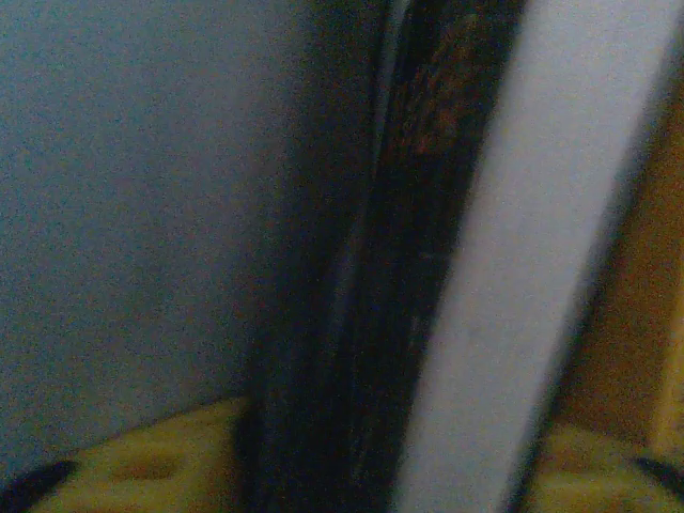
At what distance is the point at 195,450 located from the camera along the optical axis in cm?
6.8

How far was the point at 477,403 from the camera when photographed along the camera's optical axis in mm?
57

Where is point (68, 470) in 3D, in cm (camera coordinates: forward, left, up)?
(6.2, 4.0, -3.1)

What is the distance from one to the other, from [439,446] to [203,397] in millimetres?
46

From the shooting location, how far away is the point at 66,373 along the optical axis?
62 mm

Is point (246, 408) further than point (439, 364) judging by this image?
Yes

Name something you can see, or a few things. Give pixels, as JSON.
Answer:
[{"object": "black book", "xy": [363, 321]}]

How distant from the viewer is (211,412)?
80 millimetres

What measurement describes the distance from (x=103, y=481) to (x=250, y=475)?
3.3cm

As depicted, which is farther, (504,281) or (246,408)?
(246,408)

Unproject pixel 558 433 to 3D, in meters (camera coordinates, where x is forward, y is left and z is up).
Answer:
(0.070, -0.037, -0.029)

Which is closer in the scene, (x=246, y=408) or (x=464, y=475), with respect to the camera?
(x=464, y=475)

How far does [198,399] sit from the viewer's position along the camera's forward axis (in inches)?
3.13

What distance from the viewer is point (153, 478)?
67 millimetres

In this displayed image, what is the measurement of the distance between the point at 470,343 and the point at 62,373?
5.8 cm

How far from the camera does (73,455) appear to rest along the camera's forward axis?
65 mm

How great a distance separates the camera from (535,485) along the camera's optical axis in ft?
0.187
